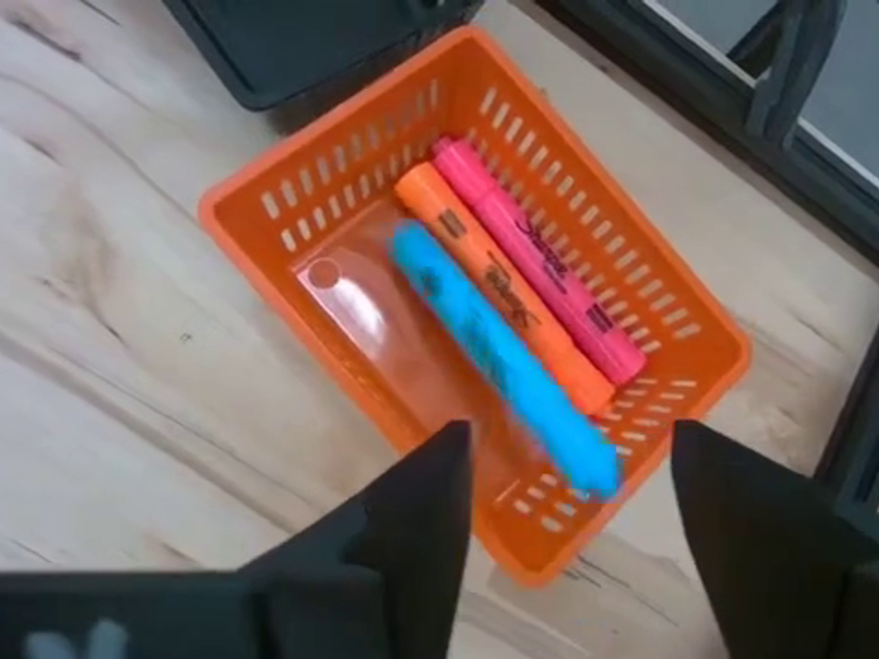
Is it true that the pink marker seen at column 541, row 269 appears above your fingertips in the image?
Yes.
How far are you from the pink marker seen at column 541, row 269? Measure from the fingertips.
It's 5.3 in.
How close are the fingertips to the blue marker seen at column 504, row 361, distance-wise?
Looks like 3.6 in.
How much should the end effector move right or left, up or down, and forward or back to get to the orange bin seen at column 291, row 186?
Approximately 3.3 in to the left, 1.3 in up and 4.0 in forward.
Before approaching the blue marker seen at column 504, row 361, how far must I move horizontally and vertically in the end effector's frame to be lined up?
The sideways and vertical offset from the gripper's axis to the blue marker seen at column 504, row 361 is 0.6 in to the left and 0.9 in down.
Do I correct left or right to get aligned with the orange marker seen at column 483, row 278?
Left, I think.
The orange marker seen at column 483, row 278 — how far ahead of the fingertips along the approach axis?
Approx. 5.2 in.
